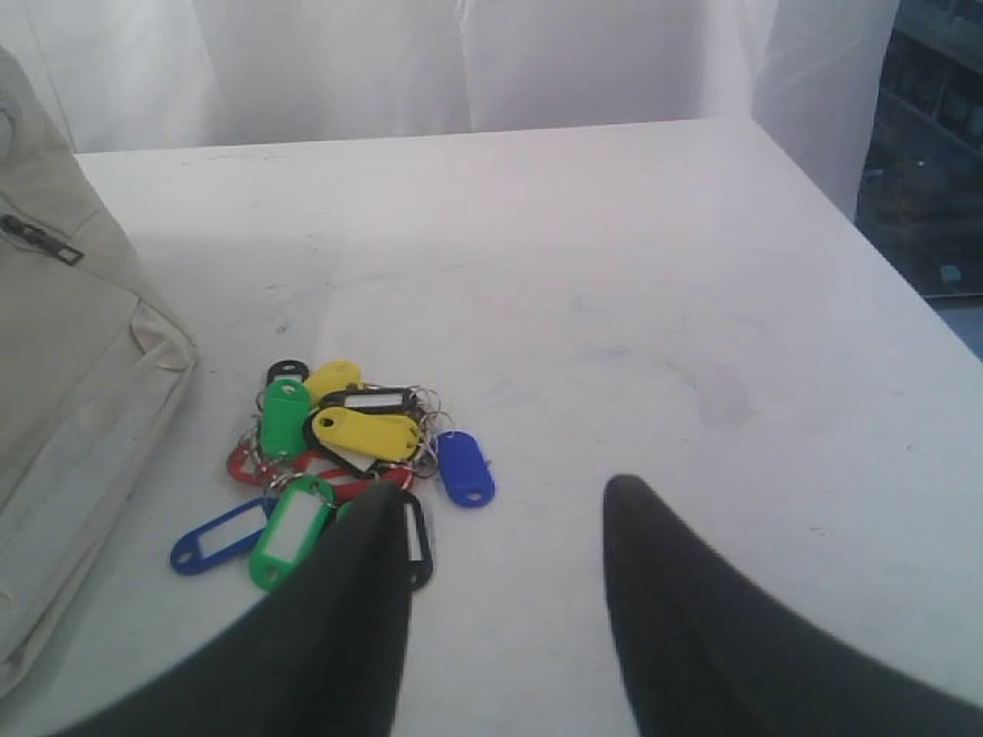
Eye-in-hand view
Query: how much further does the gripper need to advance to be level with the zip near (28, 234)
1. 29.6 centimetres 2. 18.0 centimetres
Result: 1
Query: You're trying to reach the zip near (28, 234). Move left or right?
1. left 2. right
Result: 1
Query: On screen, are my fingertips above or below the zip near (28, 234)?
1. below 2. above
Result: 1
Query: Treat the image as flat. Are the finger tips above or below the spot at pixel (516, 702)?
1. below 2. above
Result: 2
